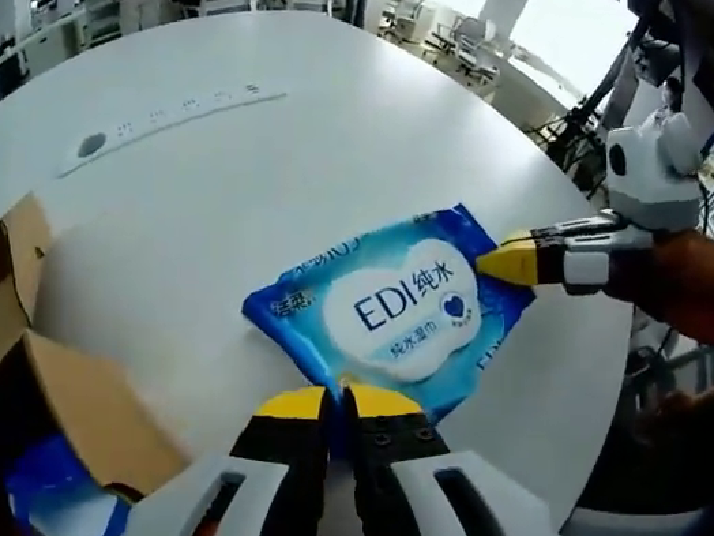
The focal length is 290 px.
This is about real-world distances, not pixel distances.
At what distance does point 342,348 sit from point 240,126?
25.2 cm

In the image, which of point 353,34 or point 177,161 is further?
point 353,34

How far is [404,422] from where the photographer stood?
0.08 m

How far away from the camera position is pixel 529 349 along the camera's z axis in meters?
0.22

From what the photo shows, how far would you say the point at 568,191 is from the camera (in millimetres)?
423

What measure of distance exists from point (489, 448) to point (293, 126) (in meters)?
0.35

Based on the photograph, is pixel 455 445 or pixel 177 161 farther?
pixel 177 161

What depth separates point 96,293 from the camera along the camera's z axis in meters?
0.14

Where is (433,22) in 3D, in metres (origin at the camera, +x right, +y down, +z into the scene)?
(1.266, -3.750, 3.125)

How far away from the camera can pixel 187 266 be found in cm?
17.3

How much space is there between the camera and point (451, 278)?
181mm

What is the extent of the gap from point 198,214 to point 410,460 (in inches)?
8.28

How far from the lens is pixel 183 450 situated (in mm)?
117

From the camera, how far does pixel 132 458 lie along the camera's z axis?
3.94 inches

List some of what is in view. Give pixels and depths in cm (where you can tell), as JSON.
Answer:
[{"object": "white table", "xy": [235, 180], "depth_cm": 22.0}, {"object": "blue wipes pack", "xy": [391, 307], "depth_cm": 15.2}, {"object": "long white strip", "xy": [173, 119], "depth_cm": 24.1}, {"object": "open cardboard shoe box", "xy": [10, 330]}]

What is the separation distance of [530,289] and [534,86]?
1.98 m

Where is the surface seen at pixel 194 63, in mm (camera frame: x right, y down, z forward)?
(-255, -326, 318)

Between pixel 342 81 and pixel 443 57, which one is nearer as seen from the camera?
pixel 342 81
